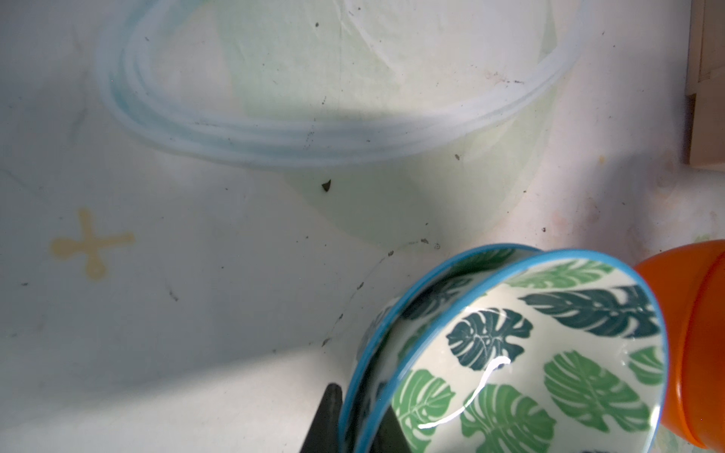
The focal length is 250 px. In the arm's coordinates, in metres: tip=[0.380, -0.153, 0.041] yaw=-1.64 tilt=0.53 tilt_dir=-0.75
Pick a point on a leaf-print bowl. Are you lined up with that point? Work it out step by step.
Leaf-print bowl: pixel (517, 356)
Spot straight below the gripper: (335, 346)
Error right in the image ≈ 0.084 m
Error up in the image ≈ -0.006 m
Image right, in the arm's axes = (cos(yaw), sin(yaw)) = (cos(-1.64), sin(-1.64)) = (-0.069, -0.998)
Image up, in the arm's axes = (-sin(yaw), cos(yaw)) = (0.998, -0.069)
Move = error right × image right + error up × image up = 0.084 × (-0.069, -0.998) + (-0.006) × (0.998, -0.069) = (-0.012, -0.083) m
Target = tip + move = (0.380, -0.153) + (-0.012, -0.083) = (0.368, -0.236) m
Distance to move = √((-0.012)² + (-0.083)²) = 0.084 m
Lined up (within 0.02 m)? 0.084 ≥ 0.02, so no
